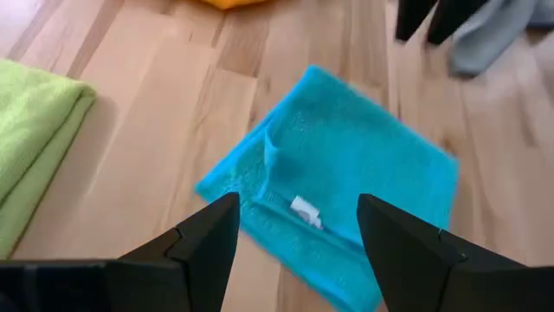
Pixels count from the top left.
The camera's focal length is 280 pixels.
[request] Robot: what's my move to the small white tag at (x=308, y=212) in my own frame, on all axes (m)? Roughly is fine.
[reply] 0.01 meters to the right, 0.05 meters down, 0.09 meters forward.
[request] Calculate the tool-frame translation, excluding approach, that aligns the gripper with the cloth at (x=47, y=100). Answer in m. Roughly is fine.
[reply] 0.16 meters to the left, 0.03 meters up.
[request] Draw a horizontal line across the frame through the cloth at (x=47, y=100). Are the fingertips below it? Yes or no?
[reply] Yes.
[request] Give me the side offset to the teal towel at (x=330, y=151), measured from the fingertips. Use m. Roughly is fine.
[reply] 0.03 meters to the right.
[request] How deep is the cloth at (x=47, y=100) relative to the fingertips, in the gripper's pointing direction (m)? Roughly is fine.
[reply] 0.09 meters.
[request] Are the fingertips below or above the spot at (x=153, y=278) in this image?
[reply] Above.
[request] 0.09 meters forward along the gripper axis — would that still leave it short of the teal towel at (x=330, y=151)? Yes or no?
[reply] Yes.
